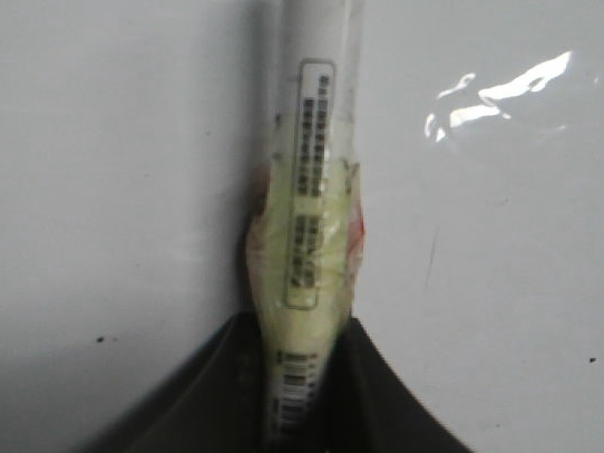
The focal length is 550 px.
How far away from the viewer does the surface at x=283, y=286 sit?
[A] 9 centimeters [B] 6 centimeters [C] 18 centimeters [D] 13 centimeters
A
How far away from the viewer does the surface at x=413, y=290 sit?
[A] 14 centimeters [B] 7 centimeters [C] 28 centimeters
A
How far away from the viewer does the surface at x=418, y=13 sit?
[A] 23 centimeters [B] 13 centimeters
B
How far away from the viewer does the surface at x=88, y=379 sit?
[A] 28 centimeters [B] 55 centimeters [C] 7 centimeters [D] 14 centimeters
D
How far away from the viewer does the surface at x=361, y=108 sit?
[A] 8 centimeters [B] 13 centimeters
B
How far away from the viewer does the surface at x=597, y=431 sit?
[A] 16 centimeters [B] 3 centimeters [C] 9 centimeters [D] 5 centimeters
A
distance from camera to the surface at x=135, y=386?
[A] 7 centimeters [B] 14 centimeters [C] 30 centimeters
B
